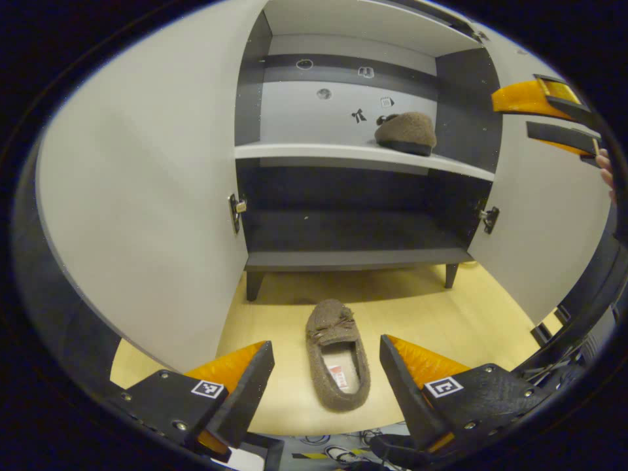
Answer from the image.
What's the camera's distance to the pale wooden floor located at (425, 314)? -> 369mm
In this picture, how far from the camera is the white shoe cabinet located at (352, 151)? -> 247mm
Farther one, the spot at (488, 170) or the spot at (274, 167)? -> The spot at (274, 167)
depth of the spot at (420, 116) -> 244mm
